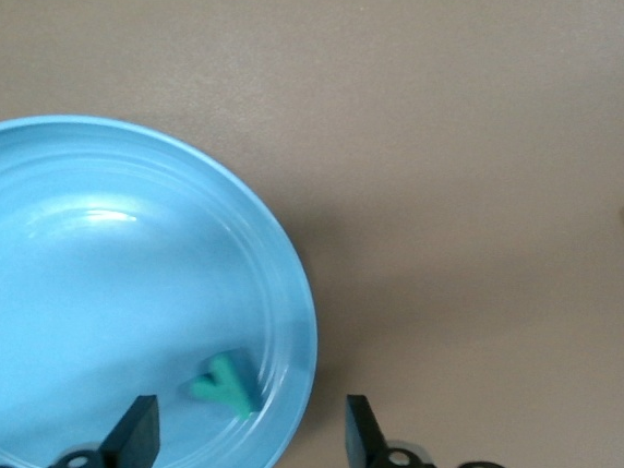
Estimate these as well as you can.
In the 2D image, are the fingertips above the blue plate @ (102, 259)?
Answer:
No.
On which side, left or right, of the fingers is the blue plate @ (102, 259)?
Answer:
Left, as far as I can tell.
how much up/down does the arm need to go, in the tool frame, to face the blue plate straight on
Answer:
It's 57 mm up.
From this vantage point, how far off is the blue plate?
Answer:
About 191 mm from the camera.
